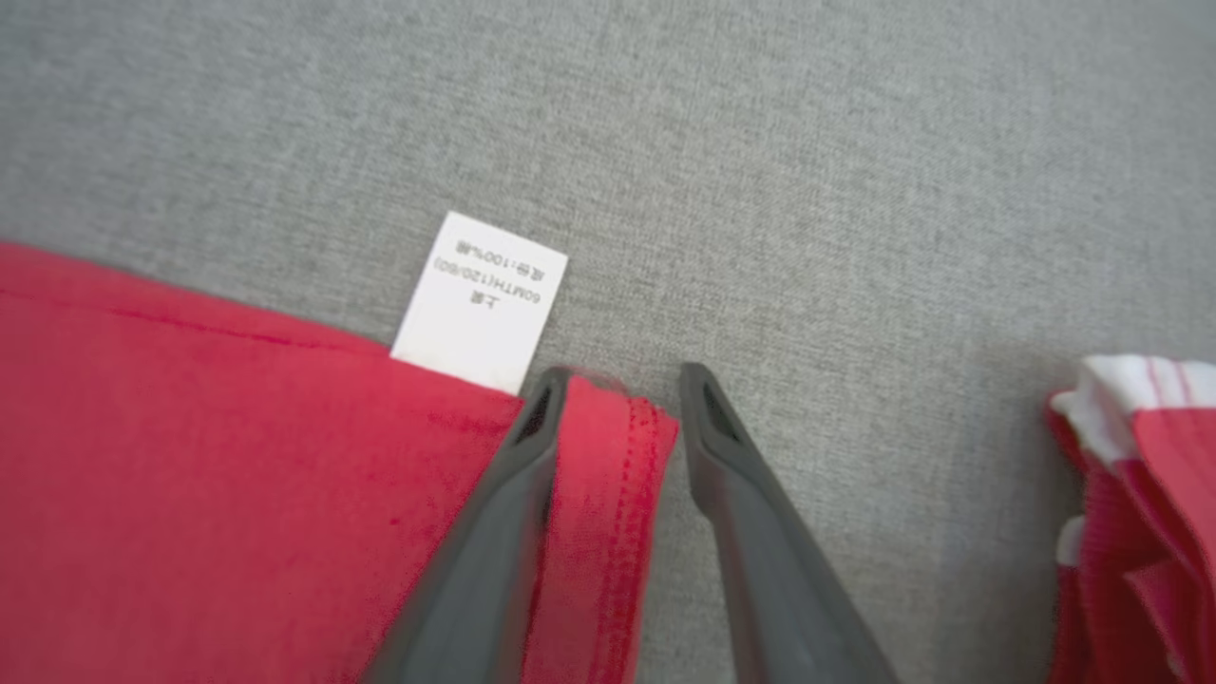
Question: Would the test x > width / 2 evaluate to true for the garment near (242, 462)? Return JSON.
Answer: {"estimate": "no"}

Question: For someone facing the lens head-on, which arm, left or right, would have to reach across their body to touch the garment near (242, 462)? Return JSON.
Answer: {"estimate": "left"}

